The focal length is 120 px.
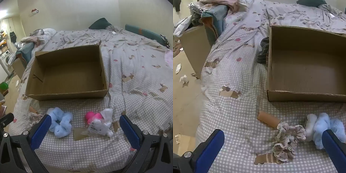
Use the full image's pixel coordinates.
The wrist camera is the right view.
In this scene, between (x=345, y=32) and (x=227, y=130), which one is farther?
(x=345, y=32)

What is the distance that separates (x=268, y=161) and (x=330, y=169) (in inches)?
5.32

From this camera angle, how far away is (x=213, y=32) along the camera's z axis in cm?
52.6

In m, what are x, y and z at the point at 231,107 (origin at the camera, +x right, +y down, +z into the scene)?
(-0.077, 0.056, 0.300)

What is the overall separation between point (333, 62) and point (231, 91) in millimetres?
360

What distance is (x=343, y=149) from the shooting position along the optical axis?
58 mm

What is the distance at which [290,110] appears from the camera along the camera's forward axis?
27.3cm

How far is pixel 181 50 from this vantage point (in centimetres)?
189.5

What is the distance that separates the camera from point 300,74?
1.118 ft

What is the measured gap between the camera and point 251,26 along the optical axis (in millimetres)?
626

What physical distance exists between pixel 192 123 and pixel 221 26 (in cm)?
78.4

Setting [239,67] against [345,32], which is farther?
[345,32]

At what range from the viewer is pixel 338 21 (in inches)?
34.41

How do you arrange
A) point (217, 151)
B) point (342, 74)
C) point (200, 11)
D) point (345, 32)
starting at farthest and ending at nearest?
1. point (345, 32)
2. point (200, 11)
3. point (342, 74)
4. point (217, 151)

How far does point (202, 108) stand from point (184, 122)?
765 millimetres

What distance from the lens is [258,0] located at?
3.207ft

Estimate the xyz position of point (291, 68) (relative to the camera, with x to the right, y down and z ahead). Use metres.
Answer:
(0.098, -0.056, 0.351)
